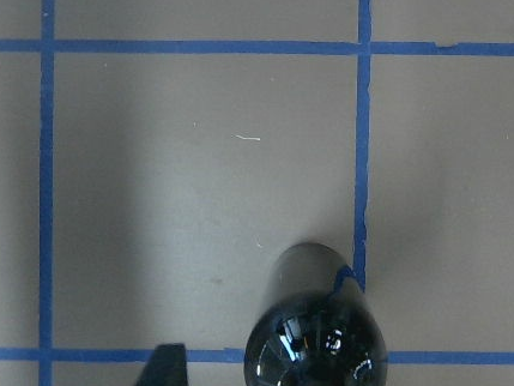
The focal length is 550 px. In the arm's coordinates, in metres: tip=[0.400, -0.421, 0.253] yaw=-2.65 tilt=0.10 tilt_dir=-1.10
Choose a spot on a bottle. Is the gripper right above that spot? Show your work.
Bottle: pixel (316, 355)
Where the gripper would land: (327, 228)
Offset right in the picture ≈ -0.010 m
Offset up in the picture ≈ -0.036 m
Picture right, in the arm's axes = (cos(yaw), sin(yaw)) = (cos(-2.65), sin(-2.65)) = (-0.882, -0.472)
Picture up, in the arm's axes = (-sin(yaw), cos(yaw)) = (0.472, -0.882)
Move = offset right * picture right + offset up * picture up = -0.010 * (-0.882, -0.472) + (-0.036) * (0.472, -0.882) = (-0.008, 0.036) m
Target = tip + move = (0.400, -0.421) + (-0.008, 0.036) = (0.392, -0.385) m
Distance to move = sqrt((-0.008)^2 + 0.036^2) = 0.037 m
Lined up (within 0.02 m)? 0.037 >= 0.02, so no
